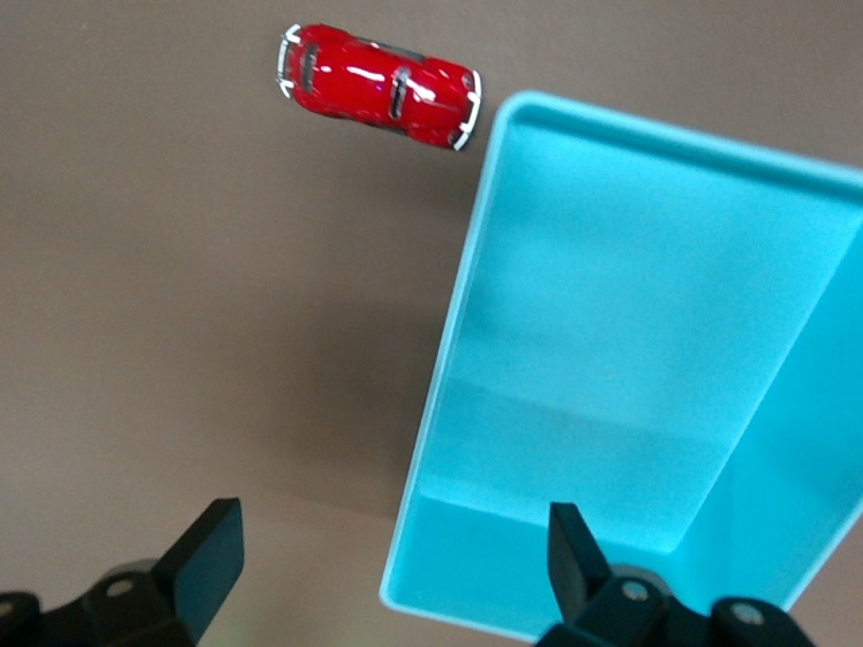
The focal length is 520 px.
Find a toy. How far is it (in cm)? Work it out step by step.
Position in the image: (379, 88)
Opposite edges: (278, 56), (477, 115)
Apparent size = sqrt((477 - 278)^2 + (115 - 56)^2) = 208 px
True size: about 12.0 cm
Distance from the camera = focal length * true size / apparent size = 520 * 12.0 / 208 = 30.0 cm
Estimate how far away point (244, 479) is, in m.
0.441
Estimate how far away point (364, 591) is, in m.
0.482
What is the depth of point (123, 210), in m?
0.354
